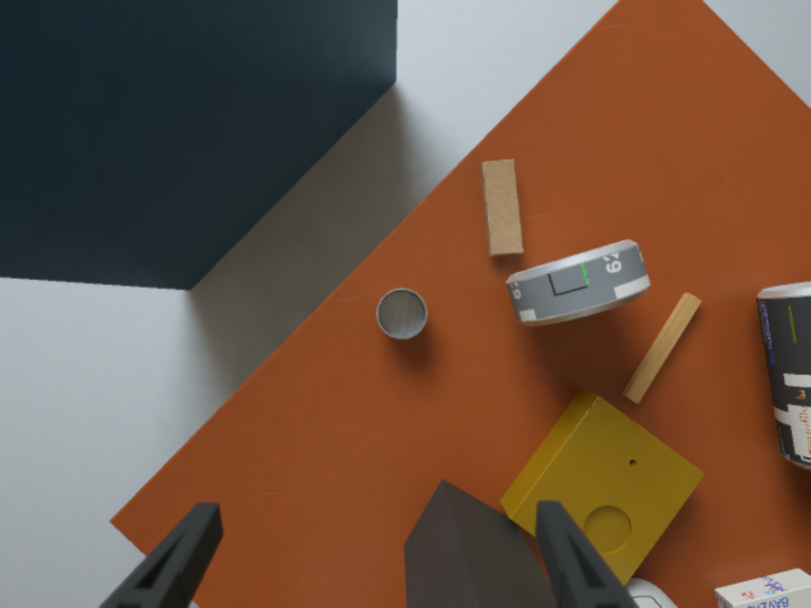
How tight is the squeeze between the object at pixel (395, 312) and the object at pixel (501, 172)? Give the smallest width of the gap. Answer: 59 millimetres
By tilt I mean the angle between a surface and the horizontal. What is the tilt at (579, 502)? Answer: 0 deg
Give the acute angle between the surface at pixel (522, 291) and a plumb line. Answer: 22 deg
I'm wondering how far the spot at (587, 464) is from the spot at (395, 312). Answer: 168 millimetres
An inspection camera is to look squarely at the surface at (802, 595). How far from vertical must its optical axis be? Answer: 1 deg
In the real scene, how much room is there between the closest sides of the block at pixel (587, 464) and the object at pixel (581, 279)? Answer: 61 millimetres
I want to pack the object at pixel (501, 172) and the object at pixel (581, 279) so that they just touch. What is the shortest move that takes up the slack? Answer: 13 millimetres
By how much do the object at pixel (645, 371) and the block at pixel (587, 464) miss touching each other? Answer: 13 millimetres
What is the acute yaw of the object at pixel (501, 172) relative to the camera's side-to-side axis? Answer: 84 deg
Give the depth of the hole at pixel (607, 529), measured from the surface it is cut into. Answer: 3 millimetres
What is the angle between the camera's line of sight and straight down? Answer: 2 deg
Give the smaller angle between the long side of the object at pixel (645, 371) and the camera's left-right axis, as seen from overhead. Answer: 58 deg
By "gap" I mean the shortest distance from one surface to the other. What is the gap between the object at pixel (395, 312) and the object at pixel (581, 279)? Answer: 55 millimetres
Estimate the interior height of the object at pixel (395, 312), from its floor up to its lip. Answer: 24 millimetres
